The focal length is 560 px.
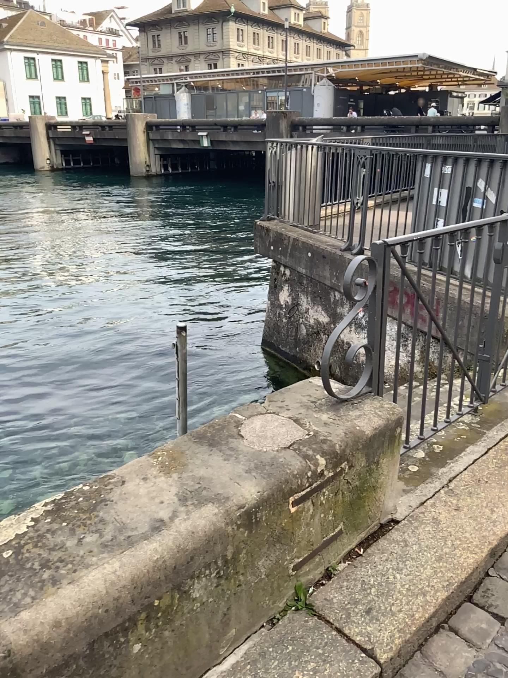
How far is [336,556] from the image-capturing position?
196cm

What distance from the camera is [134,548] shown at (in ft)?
4.47

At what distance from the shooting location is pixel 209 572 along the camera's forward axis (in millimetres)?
1501

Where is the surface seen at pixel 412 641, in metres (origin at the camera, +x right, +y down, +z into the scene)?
(0.49, 0.95, 1.73)

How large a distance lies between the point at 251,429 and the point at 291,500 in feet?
0.96

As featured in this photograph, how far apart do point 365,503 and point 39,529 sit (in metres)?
1.15

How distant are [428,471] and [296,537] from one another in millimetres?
944

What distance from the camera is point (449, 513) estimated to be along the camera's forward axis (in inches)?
86.4

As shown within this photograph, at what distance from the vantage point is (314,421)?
197 centimetres

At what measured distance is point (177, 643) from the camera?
1.47m

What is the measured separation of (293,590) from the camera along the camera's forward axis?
1.79 meters

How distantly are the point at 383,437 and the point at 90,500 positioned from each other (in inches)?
41.1

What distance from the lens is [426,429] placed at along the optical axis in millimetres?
2793

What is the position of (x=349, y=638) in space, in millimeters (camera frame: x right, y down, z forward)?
(285, 906, 1669)

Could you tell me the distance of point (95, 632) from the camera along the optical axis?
1.25 m

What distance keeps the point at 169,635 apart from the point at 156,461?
47 cm

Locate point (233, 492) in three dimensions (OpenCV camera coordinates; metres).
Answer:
(-0.06, 0.45, 1.59)
